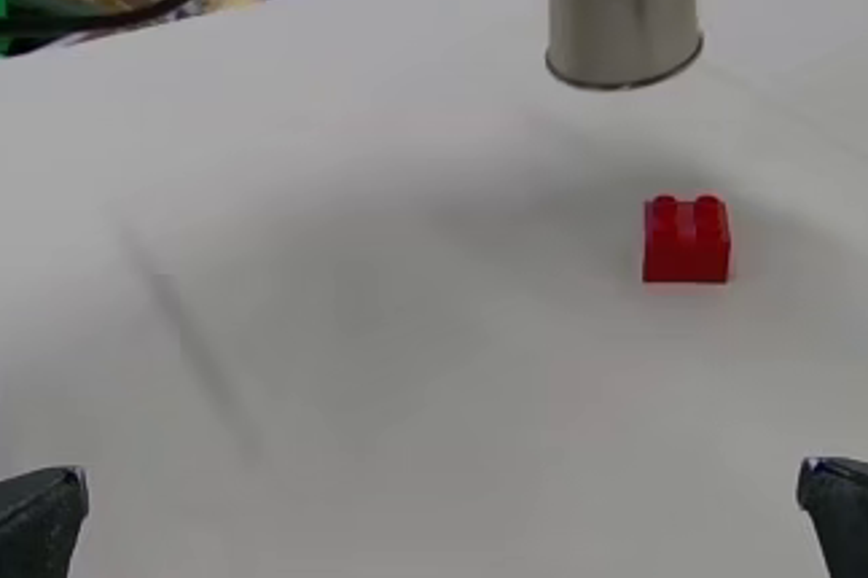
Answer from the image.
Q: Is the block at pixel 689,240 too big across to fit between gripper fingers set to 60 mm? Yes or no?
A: no
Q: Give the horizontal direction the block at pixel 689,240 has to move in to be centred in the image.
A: left
